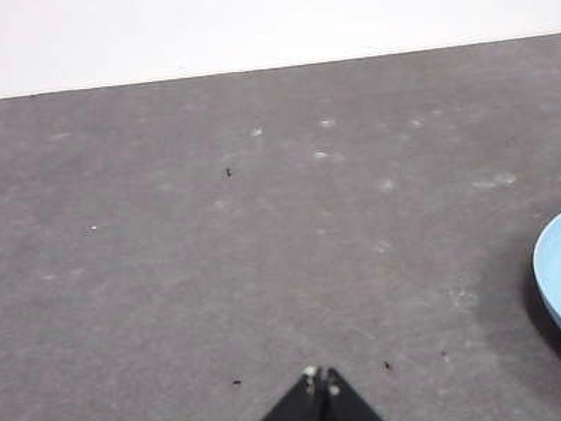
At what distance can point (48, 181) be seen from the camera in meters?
0.54

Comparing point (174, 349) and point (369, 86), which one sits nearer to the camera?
point (174, 349)

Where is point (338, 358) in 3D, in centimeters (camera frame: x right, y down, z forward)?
(2.9, 7.3, 31.2)

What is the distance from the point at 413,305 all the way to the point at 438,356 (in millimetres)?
43

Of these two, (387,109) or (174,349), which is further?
(387,109)

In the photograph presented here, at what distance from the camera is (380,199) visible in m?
0.46

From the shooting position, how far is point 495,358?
0.986 feet

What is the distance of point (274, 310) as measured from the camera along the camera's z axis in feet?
1.16

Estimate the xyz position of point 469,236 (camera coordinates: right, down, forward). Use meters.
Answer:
(0.120, 0.016, 0.399)

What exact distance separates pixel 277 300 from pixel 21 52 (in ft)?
1.69

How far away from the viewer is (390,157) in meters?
0.52

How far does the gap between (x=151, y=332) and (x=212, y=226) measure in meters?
0.11

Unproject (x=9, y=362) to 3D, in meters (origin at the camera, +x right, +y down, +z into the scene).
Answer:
(-0.139, 0.079, 0.337)

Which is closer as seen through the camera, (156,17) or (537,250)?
(537,250)

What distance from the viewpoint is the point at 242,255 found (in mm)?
408

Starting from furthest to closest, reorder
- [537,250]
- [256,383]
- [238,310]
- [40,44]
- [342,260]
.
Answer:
[40,44], [342,260], [238,310], [537,250], [256,383]

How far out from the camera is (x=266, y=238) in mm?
425

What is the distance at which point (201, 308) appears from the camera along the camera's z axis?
36.2cm

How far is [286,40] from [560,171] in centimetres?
39.1

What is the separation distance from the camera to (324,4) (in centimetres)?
74.6

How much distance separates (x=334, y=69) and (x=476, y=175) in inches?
12.21

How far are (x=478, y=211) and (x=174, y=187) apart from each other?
23.1 cm

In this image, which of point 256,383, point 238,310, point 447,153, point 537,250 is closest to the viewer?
point 256,383
